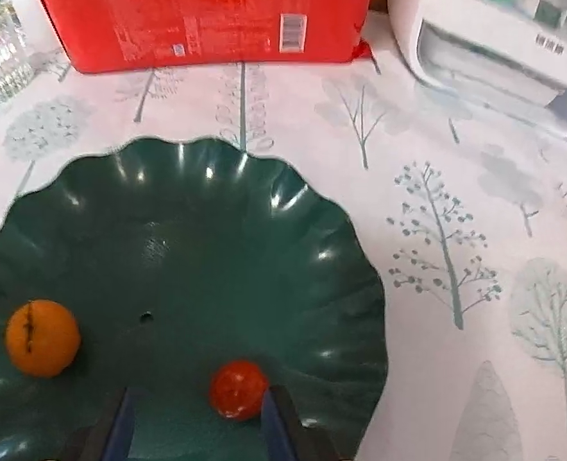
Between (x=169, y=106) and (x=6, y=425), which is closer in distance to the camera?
(x=6, y=425)

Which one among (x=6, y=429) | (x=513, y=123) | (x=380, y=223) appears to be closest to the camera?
(x=6, y=429)

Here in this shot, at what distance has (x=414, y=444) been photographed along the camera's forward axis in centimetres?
18.0

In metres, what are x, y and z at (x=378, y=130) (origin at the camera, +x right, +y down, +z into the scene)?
(0.080, -0.082, 0.310)

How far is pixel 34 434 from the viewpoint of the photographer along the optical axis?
5.96 inches

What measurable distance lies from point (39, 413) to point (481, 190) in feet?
1.116

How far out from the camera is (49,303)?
0.169 meters

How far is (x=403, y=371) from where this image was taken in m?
0.203

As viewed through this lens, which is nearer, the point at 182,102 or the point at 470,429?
the point at 470,429

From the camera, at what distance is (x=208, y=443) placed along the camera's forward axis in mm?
166

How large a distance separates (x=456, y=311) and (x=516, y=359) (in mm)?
55

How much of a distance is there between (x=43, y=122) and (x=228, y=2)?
7.57 inches

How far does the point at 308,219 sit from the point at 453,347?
11.5 centimetres

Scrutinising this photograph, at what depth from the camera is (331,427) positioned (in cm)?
16.3

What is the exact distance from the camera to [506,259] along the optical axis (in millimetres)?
253

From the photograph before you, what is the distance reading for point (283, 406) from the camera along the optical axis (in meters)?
0.100

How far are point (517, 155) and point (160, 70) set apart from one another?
34.3 centimetres

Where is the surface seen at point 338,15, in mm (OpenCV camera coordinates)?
(57, -189, 306)

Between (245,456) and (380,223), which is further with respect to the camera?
(380,223)

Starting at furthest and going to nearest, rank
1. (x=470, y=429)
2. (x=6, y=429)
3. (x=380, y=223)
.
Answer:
1. (x=380, y=223)
2. (x=470, y=429)
3. (x=6, y=429)

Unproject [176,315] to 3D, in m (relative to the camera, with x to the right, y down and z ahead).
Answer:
(-0.057, 0.045, 0.200)

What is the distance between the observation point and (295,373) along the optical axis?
0.187 metres

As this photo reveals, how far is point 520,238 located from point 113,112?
0.343 metres
